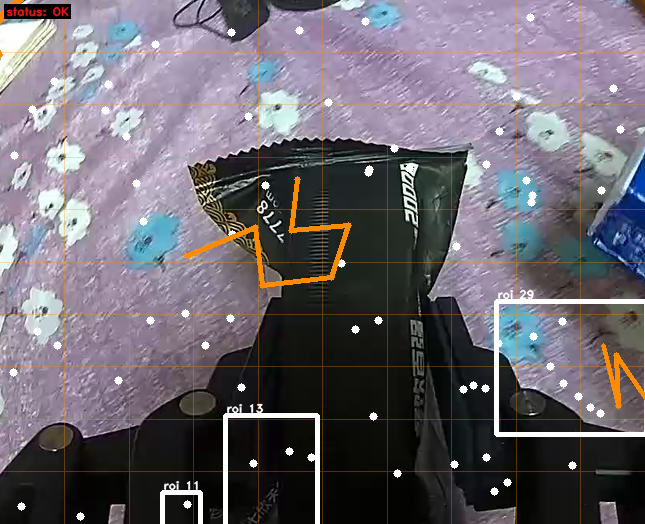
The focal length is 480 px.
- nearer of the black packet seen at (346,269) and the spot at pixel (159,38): black packet seen at (346,269)
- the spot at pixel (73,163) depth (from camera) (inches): 9.4
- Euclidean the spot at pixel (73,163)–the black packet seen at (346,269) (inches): 8.1
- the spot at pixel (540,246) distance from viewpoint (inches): 7.2
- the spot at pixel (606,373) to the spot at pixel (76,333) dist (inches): 8.5
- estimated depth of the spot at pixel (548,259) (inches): 7.1
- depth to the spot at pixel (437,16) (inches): 10.0
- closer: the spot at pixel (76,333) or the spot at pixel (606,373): spot at pixel (606,373)
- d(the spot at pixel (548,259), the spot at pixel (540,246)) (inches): 0.3
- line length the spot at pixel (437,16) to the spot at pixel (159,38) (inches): 7.0
